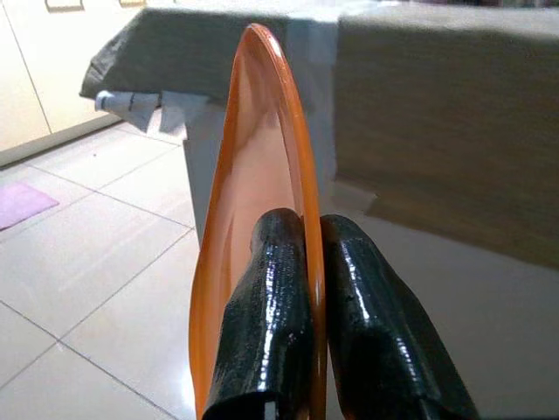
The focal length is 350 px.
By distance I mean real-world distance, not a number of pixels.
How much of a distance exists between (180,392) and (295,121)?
88.6cm

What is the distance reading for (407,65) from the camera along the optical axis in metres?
0.29

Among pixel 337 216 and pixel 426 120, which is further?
pixel 426 120

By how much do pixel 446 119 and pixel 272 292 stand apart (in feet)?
0.93

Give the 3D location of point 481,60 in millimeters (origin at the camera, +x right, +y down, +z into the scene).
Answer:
(153, -109, 261)

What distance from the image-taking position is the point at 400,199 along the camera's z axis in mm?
355

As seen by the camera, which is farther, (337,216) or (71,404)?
(71,404)

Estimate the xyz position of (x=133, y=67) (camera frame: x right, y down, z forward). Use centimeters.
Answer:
(-17.5, -16.8, 42.3)

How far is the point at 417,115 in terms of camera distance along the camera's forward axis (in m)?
0.30

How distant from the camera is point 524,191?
11.45 inches

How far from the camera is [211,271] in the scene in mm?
249

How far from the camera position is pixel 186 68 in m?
0.39

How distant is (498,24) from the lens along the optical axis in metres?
0.25

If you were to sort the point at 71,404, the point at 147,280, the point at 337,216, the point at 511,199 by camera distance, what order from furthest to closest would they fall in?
1. the point at 147,280
2. the point at 71,404
3. the point at 511,199
4. the point at 337,216

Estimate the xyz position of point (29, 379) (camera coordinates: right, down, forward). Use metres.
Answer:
(-0.590, 0.410, 0.833)

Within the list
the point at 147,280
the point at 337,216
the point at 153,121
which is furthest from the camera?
the point at 147,280

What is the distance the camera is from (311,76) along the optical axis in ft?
1.09

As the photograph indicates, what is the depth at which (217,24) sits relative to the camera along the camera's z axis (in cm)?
35.1

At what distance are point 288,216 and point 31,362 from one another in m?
1.06

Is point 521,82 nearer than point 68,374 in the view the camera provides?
Yes

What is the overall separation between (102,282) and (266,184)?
1067 millimetres

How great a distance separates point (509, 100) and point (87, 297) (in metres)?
1.10

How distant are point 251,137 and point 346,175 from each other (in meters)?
0.21
